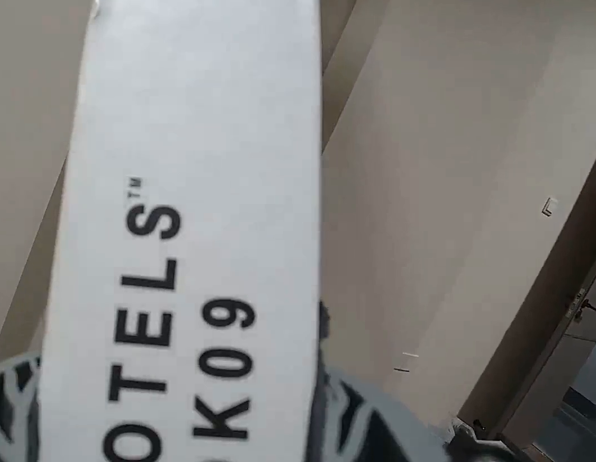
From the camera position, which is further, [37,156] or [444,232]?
[444,232]

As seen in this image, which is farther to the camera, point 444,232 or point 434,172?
point 444,232

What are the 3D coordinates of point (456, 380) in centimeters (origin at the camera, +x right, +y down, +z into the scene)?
(87.8, 82.6, 316.5)

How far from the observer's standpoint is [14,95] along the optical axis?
1.245 m

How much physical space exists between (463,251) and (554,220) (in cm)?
96.5

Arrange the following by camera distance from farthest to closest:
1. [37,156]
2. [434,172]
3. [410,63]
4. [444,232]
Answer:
[444,232]
[434,172]
[410,63]
[37,156]

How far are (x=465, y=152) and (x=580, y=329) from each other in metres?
1.618

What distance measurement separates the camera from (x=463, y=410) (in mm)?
3374

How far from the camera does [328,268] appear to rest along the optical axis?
6.695ft

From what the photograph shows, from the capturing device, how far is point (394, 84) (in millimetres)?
1885

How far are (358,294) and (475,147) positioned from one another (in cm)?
72.2

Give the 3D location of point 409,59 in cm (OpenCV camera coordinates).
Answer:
(38.3, -56.5, 187.7)

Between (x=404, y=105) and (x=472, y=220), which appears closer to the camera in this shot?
(x=404, y=105)

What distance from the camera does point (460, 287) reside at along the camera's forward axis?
2850mm

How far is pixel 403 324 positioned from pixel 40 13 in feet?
6.020

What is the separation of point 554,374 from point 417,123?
2.037 metres

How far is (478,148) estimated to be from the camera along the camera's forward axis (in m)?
2.224

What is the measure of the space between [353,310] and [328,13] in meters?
1.105

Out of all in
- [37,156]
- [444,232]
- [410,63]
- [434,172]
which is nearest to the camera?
[37,156]

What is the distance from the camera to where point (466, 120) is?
2.128 m

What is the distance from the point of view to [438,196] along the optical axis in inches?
86.53

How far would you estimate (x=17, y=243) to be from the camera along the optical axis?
1.390m

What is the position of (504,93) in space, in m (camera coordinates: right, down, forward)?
(0.804, -0.519, 2.191)
